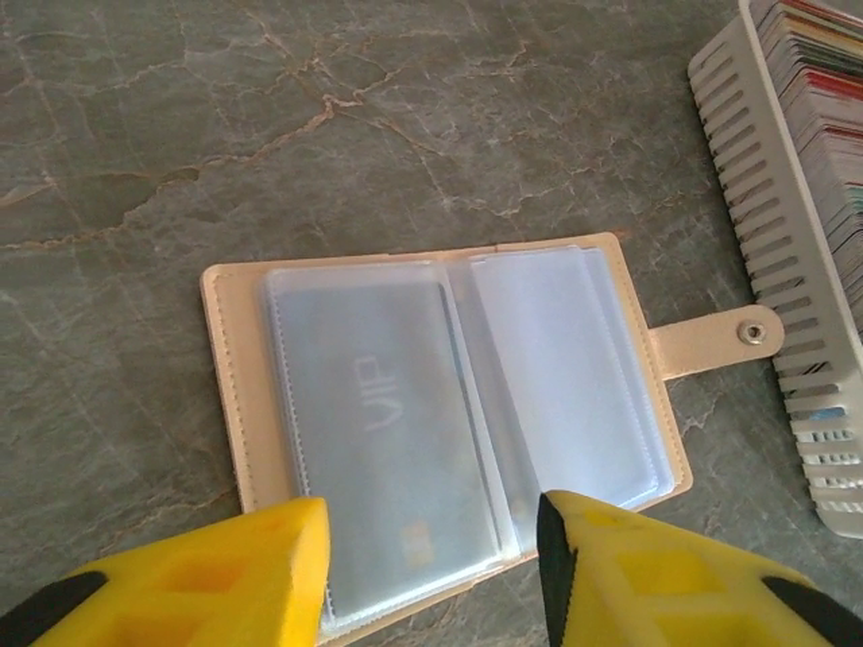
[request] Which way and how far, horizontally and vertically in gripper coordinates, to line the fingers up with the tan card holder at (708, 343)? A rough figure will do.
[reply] To line the gripper up with the tan card holder at (708, 343) in its own frame, it should move 0.11 m to the right and 0.03 m down.
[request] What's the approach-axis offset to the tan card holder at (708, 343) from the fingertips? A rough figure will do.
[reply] Estimated 0.12 m.
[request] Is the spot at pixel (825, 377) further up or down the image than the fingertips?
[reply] In the image, the spot at pixel (825, 377) appears further up.
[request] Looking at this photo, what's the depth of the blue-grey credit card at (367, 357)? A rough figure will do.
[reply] The depth is 0.15 m.
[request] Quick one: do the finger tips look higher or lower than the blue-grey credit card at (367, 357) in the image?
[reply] In the image, the finger tips appear lower than the blue-grey credit card at (367, 357).
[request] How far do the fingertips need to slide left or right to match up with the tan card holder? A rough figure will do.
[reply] 0.11 m to the right, approximately.
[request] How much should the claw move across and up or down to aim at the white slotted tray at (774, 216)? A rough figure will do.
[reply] Shift 0.16 m to the right and 0.01 m up.
